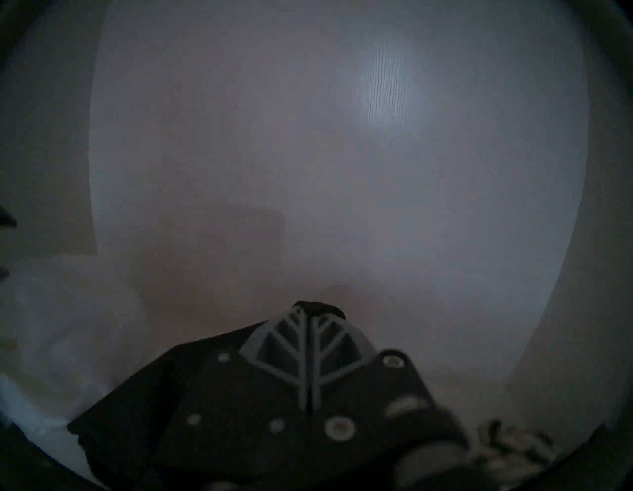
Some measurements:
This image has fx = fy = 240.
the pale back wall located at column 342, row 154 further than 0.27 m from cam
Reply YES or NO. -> YES
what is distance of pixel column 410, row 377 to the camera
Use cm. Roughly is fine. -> I'd say 7 cm.
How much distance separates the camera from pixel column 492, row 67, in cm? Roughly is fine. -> Estimated at 27 cm.
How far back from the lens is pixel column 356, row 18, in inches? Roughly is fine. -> Around 11 in.
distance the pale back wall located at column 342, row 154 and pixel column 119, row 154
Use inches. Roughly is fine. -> Estimated: 18 in.
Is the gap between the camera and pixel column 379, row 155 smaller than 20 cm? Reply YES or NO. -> NO
